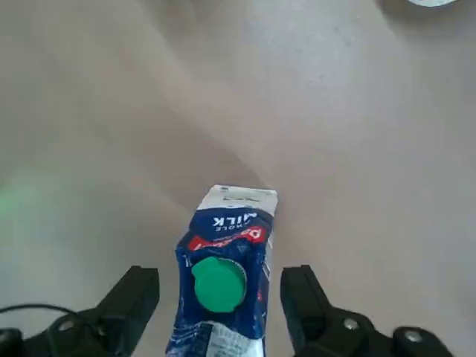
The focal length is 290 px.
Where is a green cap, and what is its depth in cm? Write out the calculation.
Pixel: (220, 279)
Edge pixels: (219, 259), (219, 312)
Apparent size = 312 − 259 = 53 px
Physical size ≈ 3.4 cm
Depth = focal length × physical size / apparent size = 290 × 3.4 / 53 = 18.6 cm
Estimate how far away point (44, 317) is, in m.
0.448
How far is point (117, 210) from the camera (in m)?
0.385
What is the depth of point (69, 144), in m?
0.366
